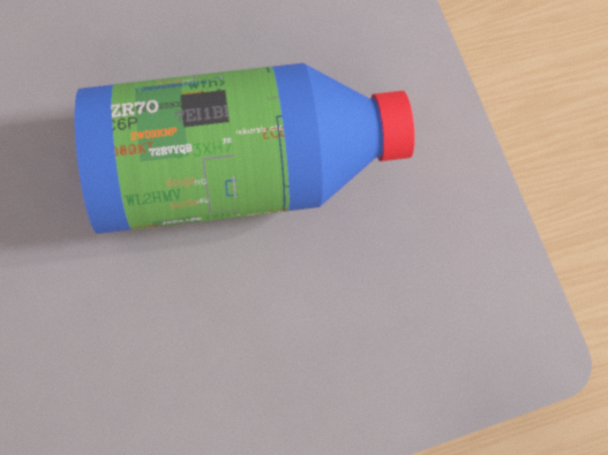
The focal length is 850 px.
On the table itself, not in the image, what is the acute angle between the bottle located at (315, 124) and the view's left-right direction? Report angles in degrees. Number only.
8
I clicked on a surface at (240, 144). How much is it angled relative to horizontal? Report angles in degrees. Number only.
18
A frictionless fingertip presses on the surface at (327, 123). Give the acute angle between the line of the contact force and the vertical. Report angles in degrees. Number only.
35
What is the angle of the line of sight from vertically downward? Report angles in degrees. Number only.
12
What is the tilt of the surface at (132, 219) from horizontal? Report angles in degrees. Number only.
73
